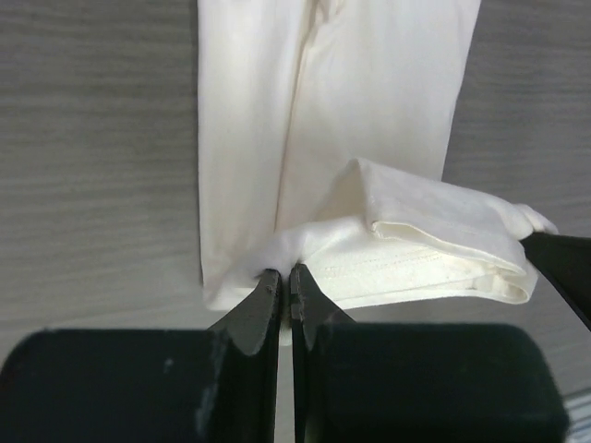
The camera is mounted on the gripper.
Which is further into the scene, the surface at (564, 94) or the surface at (248, 90)?
surface at (564, 94)
Which is further into the scene, the surface at (206, 309) or the surface at (150, 33)?
surface at (206, 309)
Which is further into the scene, the surface at (165, 235) or the surface at (269, 264)?
surface at (165, 235)
The surface at (43, 43) — depth (centimetres)? Digits only.
21.1
